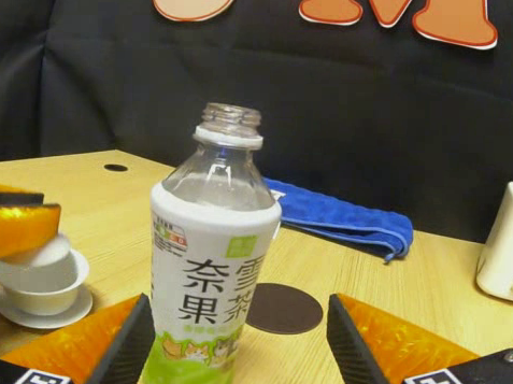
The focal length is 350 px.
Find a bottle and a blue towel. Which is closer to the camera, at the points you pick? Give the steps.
Bottle: at (214, 207), depth: about 12.8 cm
Blue towel: at (352, 223), depth: about 47.8 cm
Compare the depths: 12.8 < 47.8
Answer: bottle
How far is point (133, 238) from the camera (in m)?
0.410
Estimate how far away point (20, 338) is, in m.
0.191
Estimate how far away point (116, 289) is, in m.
0.294
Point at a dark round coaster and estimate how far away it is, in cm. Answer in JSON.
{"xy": [285, 309], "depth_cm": 30.5}
